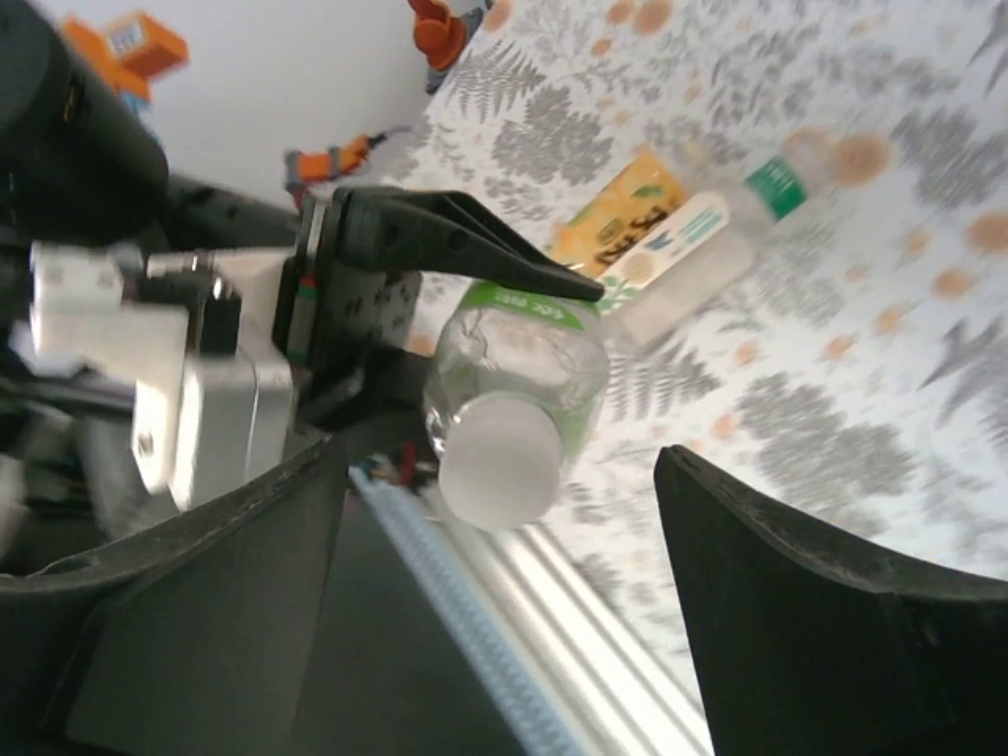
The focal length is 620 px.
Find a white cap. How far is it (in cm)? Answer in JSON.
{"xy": [501, 460], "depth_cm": 16.1}
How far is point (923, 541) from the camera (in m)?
0.381
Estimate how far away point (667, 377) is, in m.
0.505
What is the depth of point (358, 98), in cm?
78.1
